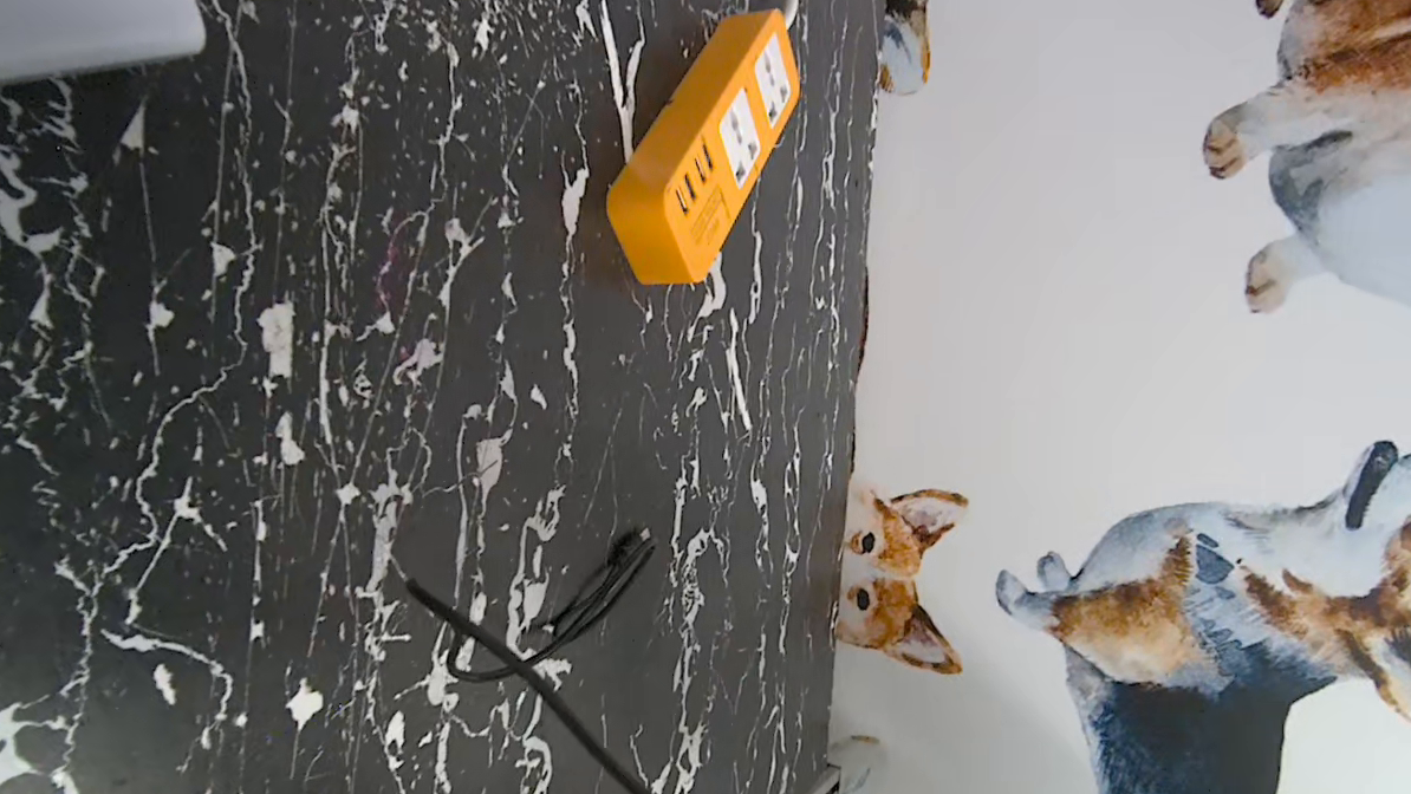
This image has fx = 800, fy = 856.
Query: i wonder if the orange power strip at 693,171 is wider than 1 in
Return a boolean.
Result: true
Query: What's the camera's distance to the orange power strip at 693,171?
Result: about 0.355 m
